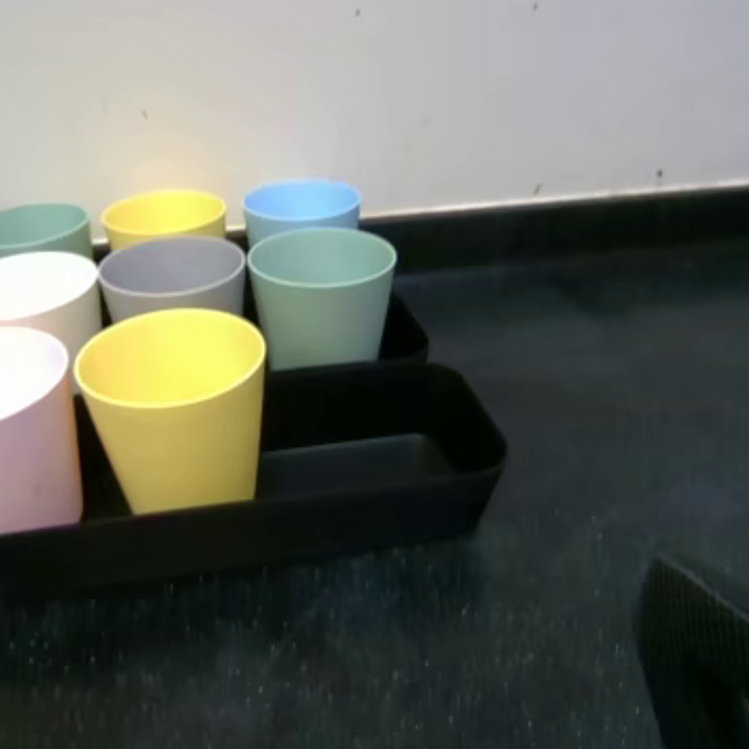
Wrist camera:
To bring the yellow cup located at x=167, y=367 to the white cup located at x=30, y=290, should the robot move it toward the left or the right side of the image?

left

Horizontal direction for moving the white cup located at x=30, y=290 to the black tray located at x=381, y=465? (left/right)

right

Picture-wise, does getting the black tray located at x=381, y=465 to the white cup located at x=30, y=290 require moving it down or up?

up

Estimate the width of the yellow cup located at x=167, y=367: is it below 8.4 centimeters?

Yes.

